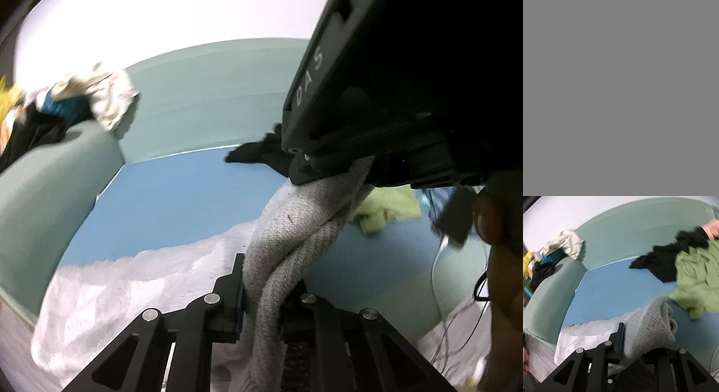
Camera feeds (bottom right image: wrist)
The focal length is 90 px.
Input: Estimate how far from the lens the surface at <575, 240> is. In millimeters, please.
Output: 494 millimeters
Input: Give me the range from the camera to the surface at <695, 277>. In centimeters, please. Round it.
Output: 26 centimeters
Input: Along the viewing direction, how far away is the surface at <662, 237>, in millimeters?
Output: 430 millimeters
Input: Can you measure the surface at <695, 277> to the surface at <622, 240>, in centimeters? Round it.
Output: 44 centimeters
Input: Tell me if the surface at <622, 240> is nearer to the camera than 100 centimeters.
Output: yep
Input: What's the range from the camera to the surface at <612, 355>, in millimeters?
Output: 67 millimeters
